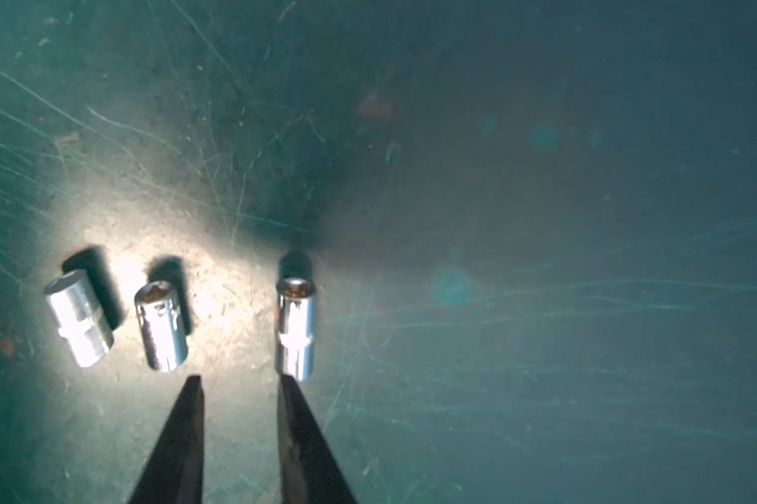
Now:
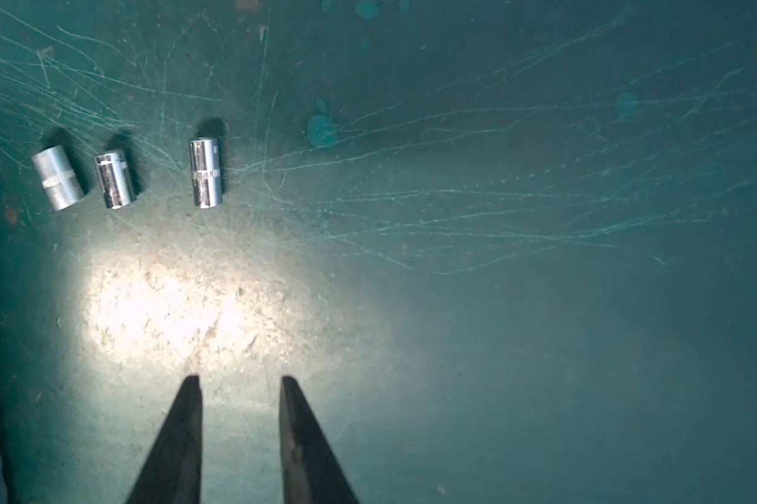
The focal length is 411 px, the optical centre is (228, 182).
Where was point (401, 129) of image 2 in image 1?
[555, 293]
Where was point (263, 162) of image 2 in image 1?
[364, 314]
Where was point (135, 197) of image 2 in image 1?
[187, 350]
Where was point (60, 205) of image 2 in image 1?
[83, 362]
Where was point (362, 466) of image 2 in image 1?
out of view
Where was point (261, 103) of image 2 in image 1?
[374, 242]
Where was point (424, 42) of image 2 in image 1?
[610, 190]
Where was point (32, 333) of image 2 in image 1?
[30, 484]
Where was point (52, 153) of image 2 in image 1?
[74, 289]
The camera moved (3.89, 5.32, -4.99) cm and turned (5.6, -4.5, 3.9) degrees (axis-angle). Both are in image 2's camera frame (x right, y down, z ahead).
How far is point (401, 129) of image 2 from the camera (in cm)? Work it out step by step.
Same point in image 1: (555, 293)
Lens distortion: small
Without the rotation = (555, 293) rotated by (-5.6, 4.5, -3.9) degrees = (632, 321)
Shift in x = 632 - 401 = 231 px
Pixels from centre = 632 - 228 = 404 px
Depth = (focal length * move right - pixels from centre * move ahead) / shift = (411 * 3.89 - 404 * (-4.99)) / 231 = (1598.79 - (-2015.96)) / 231 = 3614.75 / 231 = 15.6 cm
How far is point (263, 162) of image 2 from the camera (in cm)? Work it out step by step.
Same point in image 1: (364, 314)
Lens distortion: small, but non-square pixels can throw off triangulation
Depth ~ 16.5 cm
